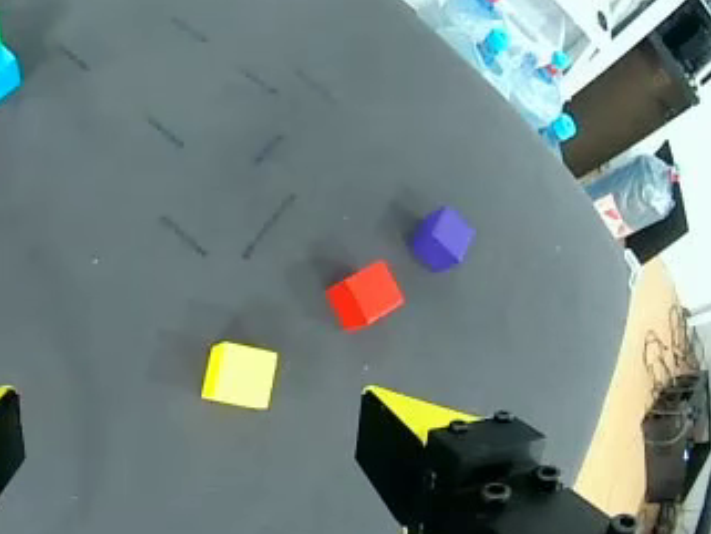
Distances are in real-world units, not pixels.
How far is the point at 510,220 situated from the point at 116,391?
0.34 meters

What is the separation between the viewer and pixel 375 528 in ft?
0.92

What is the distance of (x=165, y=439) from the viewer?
231 millimetres

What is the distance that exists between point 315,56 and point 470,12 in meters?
1.02

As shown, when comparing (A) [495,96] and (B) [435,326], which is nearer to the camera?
(B) [435,326]

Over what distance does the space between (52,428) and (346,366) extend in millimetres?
179

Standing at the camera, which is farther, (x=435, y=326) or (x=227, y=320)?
(x=435, y=326)

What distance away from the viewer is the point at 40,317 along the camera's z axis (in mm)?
211

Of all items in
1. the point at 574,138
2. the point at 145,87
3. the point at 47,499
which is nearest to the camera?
the point at 47,499

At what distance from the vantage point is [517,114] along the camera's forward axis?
0.46 metres

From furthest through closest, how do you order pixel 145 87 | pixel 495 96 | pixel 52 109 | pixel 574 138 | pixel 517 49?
pixel 574 138 → pixel 517 49 → pixel 495 96 → pixel 145 87 → pixel 52 109

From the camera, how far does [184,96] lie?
0.942 ft

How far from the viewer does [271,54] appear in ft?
1.09

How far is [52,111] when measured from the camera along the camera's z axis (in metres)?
0.24

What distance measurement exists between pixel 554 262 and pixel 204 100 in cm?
34.5

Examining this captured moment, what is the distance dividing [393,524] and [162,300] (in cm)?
21.5

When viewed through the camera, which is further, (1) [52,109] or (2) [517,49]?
(2) [517,49]

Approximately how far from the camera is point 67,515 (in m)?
0.19

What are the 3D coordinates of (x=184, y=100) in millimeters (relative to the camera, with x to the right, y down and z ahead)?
(-111, -113, 286)

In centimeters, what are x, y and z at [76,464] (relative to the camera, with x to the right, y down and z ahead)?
(-14.0, 11.1, 20.3)

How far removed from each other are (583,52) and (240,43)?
1432 mm

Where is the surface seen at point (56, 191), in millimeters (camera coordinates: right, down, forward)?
(-172, -43, 230)

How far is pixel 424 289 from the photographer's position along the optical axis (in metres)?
0.34
